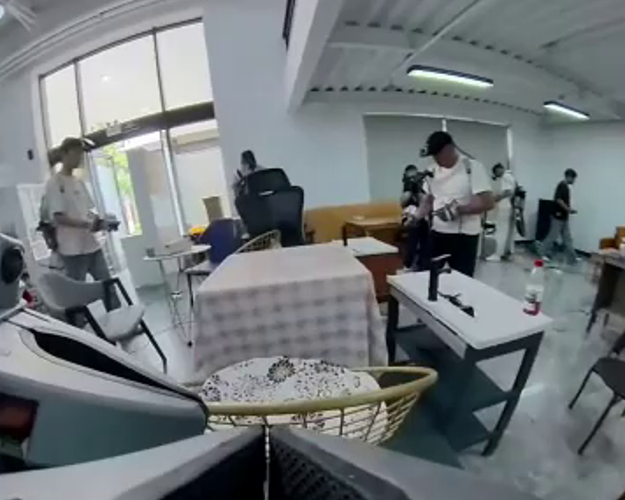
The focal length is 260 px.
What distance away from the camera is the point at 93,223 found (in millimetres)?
1560

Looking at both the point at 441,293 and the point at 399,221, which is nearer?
the point at 441,293

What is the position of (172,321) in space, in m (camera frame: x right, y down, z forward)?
(-1.375, 0.690, 2.313)

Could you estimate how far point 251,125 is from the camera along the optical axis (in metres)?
4.050

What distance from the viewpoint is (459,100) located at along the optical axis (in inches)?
181.15

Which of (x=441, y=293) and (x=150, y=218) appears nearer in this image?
(x=441, y=293)

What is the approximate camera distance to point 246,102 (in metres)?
3.956

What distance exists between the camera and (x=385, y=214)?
14.835ft

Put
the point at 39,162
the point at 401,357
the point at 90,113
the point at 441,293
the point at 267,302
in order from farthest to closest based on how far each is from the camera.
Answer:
the point at 90,113 → the point at 39,162 → the point at 401,357 → the point at 441,293 → the point at 267,302

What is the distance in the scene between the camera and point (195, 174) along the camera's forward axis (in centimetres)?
434.0

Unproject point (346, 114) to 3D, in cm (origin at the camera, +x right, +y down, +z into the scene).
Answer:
(59.9, -223.0, 430.6)

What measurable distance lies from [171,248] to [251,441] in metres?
1.849

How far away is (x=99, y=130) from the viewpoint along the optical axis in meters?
3.738

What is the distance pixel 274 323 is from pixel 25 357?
0.877 m

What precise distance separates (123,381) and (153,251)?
1915 mm

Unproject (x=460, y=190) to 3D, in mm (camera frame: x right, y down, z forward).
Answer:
(1038, -435, 1807)

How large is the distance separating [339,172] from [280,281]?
3863 millimetres

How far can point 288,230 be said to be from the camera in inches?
79.36

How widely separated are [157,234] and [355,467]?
3.794 meters

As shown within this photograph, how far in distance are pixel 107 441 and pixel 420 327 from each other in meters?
1.689

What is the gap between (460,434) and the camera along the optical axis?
0.979 meters

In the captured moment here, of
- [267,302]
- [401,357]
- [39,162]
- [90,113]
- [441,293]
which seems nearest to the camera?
[267,302]

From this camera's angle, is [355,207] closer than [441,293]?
No
